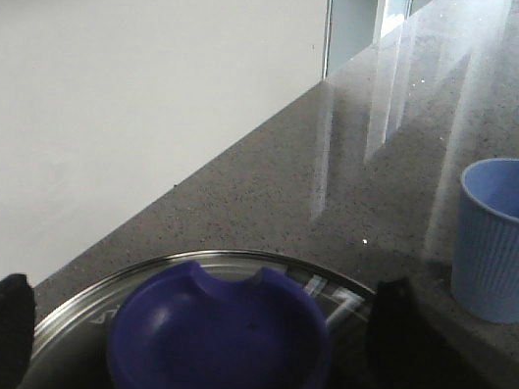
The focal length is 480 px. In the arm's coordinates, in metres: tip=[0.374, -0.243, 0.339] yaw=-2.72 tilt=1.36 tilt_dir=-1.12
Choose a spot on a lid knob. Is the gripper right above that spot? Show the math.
Lid knob: at (219, 346)
Spot straight below the gripper: (214, 388)
Offset right in the picture ~ 0.002 m
Offset up in the picture ~ 0.012 m
Picture right, in the arm's axes = (cos(yaw), sin(yaw)) = (cos(-2.72), sin(-2.72)) = (-0.912, -0.409)
Picture up, in the arm's axes = (-sin(yaw), cos(yaw)) = (0.409, -0.912)
Move = offset right * picture right + offset up * picture up = 0.002 * (-0.912, -0.409) + 0.012 * (0.409, -0.912) = (0.003, -0.012) m
Target = tip + move = (0.374, -0.243) + (0.003, -0.012) = (0.377, -0.255) m
Length of the move = sqrt(0.003**2 + (-0.012)**2) = 0.012 m
Lined up (within 0.02 m)? 0.012 < 0.02, so yes
